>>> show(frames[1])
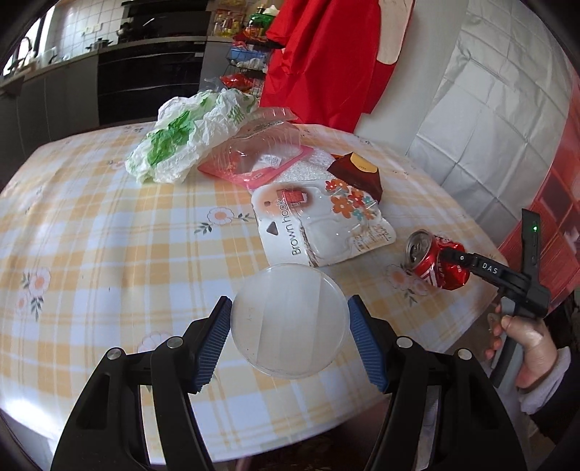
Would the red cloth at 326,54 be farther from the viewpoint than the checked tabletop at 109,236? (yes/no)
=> yes
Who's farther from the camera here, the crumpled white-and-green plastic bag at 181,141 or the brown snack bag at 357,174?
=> the brown snack bag
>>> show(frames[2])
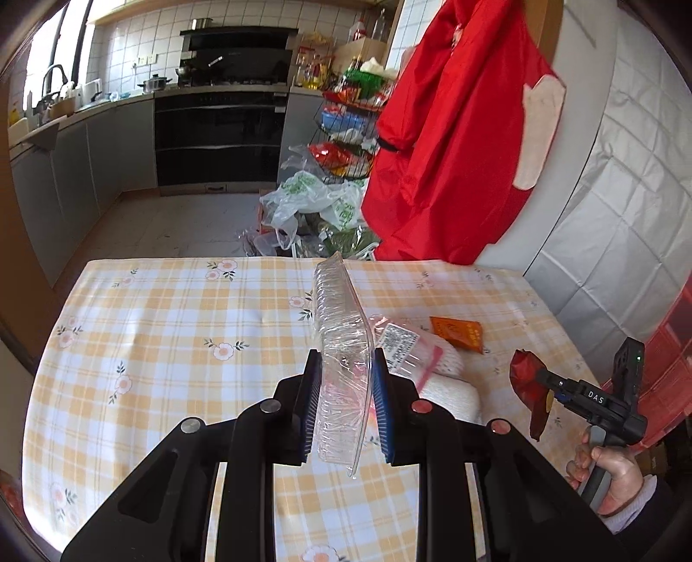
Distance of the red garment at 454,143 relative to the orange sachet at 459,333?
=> 365 mm
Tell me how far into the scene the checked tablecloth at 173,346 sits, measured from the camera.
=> 332 mm
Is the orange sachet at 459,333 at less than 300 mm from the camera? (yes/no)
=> no
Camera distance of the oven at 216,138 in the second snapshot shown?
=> 1423 mm
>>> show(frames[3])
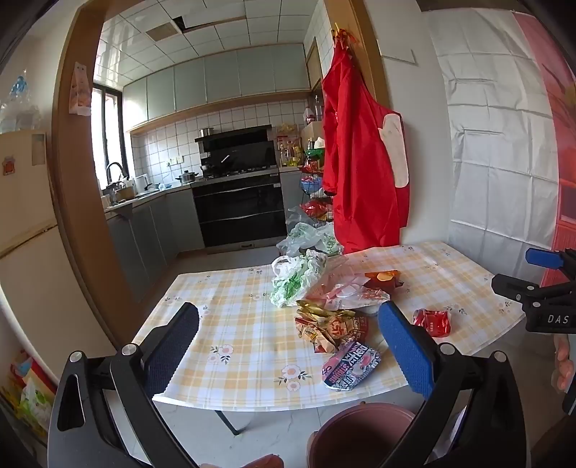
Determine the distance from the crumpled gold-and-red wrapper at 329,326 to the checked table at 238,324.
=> 262 mm
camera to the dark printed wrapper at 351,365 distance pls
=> 374 mm
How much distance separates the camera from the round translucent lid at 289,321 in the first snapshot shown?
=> 118 mm
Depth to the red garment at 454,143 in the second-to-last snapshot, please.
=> 424 mm
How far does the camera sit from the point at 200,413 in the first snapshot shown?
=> 114 mm
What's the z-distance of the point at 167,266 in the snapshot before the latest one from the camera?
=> 443 mm
